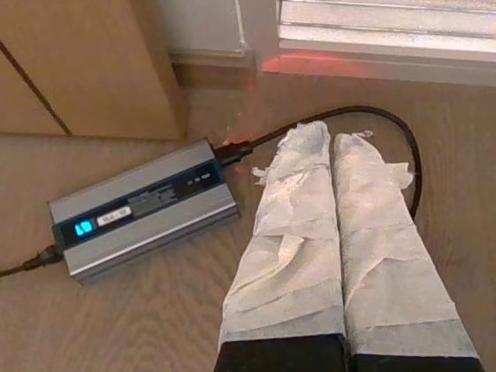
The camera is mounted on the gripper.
- how long the grey charger box @ x=144, y=208 in real life
Answer in m.
= 0.230
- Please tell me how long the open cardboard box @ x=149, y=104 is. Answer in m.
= open cardboard box not found
